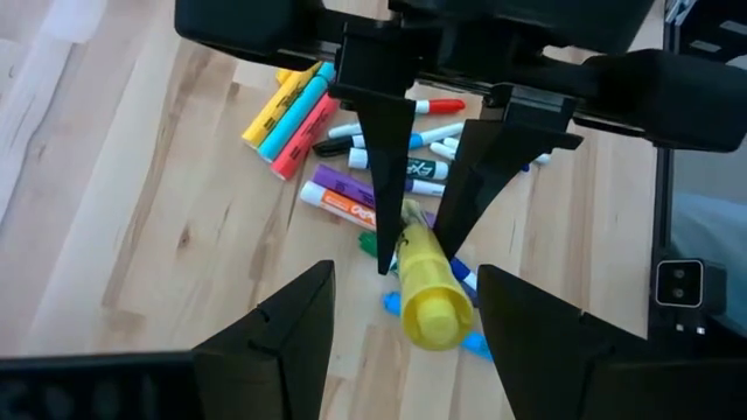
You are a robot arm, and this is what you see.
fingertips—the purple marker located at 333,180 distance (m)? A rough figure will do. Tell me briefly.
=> The purple marker located at 333,180 is 0.24 m away.
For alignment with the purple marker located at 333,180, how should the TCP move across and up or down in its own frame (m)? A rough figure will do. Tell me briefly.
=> Move the gripper 0.05 m left and 0.03 m down.
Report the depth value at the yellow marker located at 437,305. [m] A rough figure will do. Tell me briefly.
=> 0.09 m, roughly.
